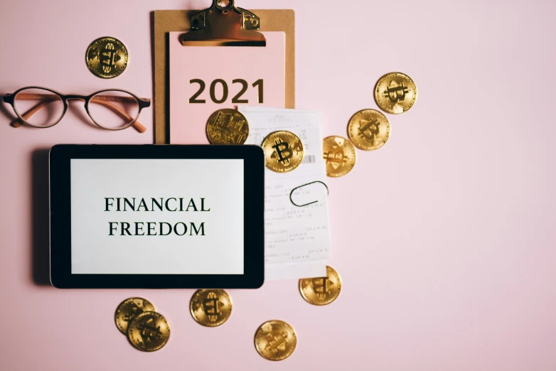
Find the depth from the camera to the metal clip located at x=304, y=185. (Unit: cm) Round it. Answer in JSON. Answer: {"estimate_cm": 43}
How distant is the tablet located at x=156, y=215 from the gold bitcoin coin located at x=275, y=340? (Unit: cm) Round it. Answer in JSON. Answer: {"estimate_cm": 16}
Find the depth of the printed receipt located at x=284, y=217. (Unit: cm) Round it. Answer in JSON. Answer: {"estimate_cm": 43}
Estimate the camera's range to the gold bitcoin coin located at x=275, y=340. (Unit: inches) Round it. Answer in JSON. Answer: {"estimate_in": 17}
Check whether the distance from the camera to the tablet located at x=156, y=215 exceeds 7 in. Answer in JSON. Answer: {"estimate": true}
